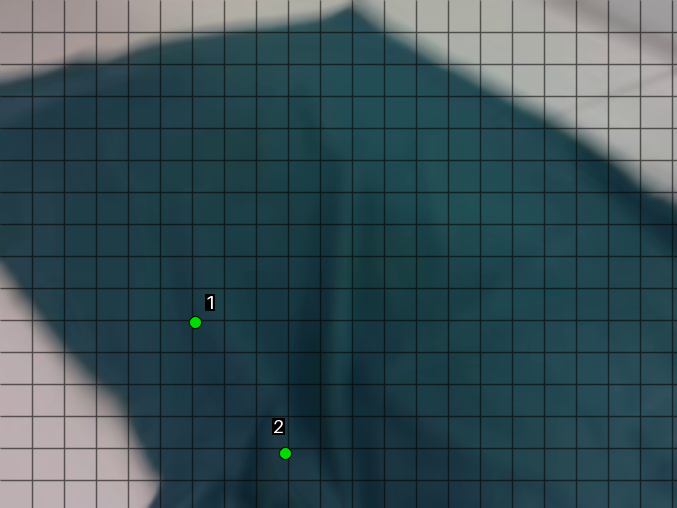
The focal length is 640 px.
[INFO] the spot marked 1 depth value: 37.3 centimeters
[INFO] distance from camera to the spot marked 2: 32.1 centimeters
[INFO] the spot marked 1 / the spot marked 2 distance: 9.7 centimeters
